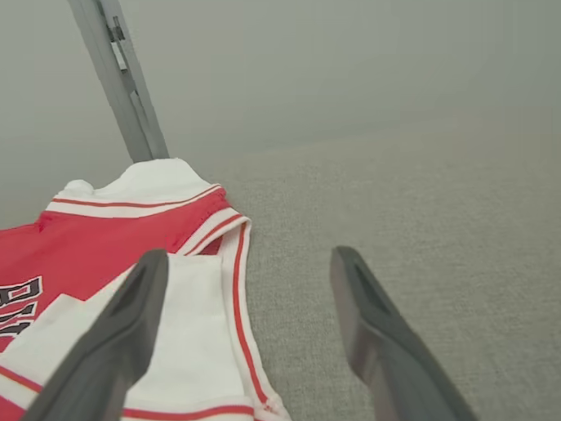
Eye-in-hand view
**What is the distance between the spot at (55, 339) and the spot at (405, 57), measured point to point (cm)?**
61.5

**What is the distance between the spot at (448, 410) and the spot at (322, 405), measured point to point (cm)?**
11.5

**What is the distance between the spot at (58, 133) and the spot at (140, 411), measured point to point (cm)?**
66.4

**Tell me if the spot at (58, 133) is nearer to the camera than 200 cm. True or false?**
true

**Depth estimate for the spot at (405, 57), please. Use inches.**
25.1

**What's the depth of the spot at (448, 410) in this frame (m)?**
0.067

